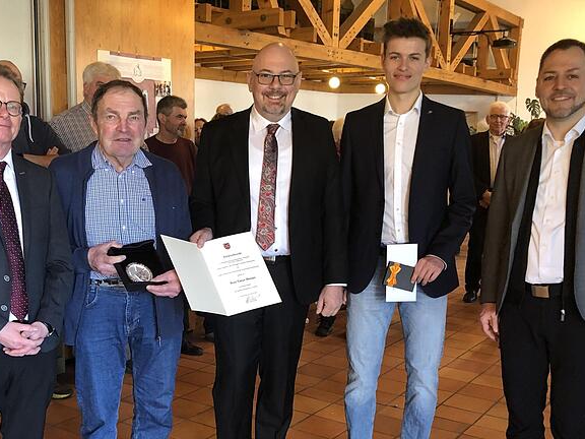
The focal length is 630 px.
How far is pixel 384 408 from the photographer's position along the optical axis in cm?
352

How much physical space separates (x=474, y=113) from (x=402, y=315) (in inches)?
457

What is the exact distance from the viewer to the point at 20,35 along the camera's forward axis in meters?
3.83

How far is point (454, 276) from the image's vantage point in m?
2.37

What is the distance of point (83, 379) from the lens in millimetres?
2196

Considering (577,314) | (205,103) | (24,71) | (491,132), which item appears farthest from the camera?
(205,103)

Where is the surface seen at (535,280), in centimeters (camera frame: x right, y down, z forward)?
(83, 21, 211)

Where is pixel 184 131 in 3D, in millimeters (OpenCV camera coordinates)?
(-788, -641, 4588)

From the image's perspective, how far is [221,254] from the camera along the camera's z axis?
214cm

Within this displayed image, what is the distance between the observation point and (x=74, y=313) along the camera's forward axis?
2.14m

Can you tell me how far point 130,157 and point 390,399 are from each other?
2241 millimetres

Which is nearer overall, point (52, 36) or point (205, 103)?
point (52, 36)

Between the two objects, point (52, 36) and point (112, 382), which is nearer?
point (112, 382)

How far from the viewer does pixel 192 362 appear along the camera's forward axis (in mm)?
4264

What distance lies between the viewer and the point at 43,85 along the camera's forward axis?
3.88m

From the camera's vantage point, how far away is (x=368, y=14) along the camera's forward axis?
7819 millimetres

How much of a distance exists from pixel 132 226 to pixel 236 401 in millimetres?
805

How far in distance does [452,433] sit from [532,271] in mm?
1414

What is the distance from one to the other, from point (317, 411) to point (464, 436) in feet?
2.64

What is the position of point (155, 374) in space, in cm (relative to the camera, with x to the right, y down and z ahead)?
(-50, 56, 229)

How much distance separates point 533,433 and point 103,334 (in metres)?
1.56

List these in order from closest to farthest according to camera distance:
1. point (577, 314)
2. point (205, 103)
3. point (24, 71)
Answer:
point (577, 314)
point (24, 71)
point (205, 103)

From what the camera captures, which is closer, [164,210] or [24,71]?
[164,210]
